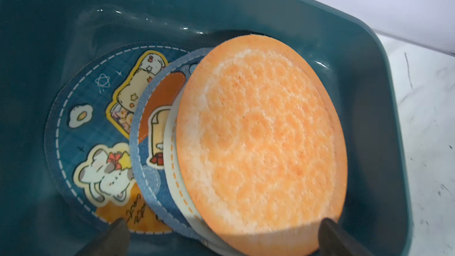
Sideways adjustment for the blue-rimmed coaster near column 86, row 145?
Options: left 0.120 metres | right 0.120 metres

left 0.120 metres

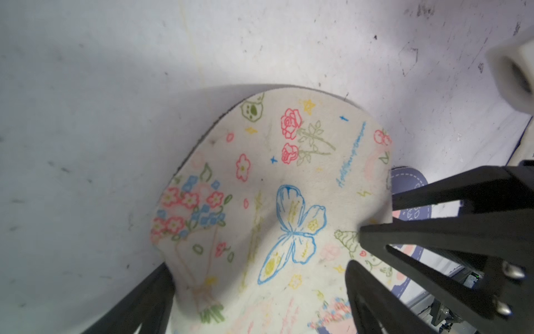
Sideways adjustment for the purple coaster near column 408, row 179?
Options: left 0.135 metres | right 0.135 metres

right 0.135 metres

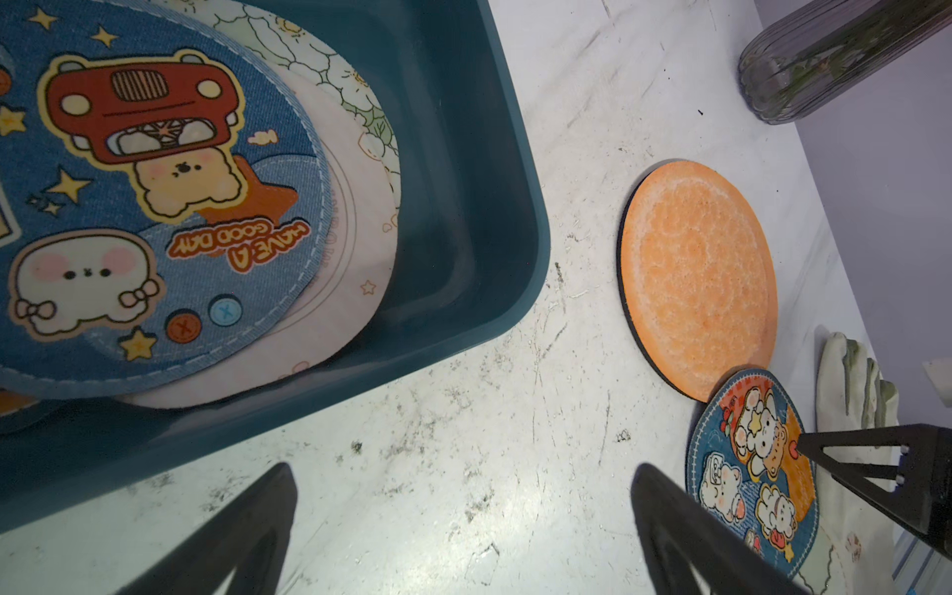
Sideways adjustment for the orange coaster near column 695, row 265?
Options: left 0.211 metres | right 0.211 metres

right 0.211 metres

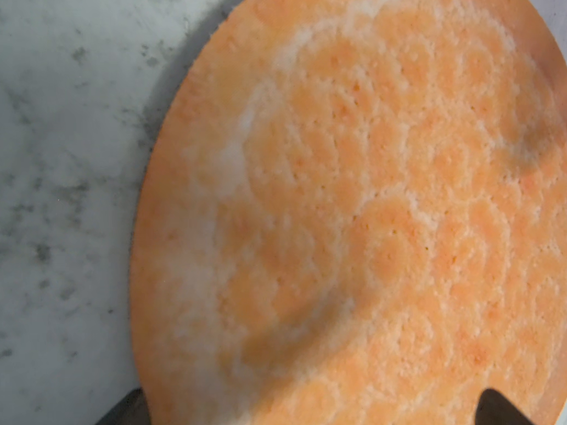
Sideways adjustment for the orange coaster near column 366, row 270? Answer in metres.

Right 0.015 metres.

